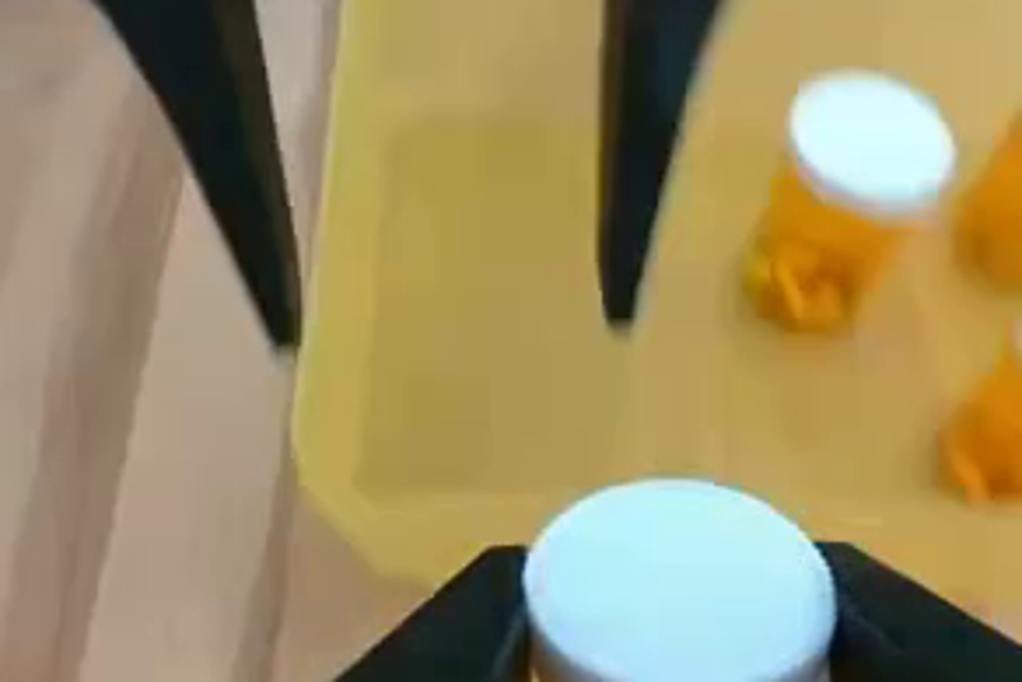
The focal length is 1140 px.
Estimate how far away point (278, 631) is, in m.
0.29
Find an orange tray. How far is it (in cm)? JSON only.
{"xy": [481, 407], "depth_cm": 32.5}
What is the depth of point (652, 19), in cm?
17.5
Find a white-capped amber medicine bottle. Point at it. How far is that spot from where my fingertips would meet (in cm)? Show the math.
Where the fingertips would meet: at (662, 588), depth ≈ 10.9 cm
White-capped amber medicine bottle: at (862, 180), depth ≈ 29.3 cm
Forward = object depth − fingertip depth = 29.3 − 10.9 = 18.4 cm
Right of the fingertips ≈ 7.0 cm
Down from the fingertips ≈ -7.4 cm
Distance = √(forward² + right² + down²) = √(18.4² + 7.0² + (-7.4)²) = 21.0 cm
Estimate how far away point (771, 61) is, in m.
0.36
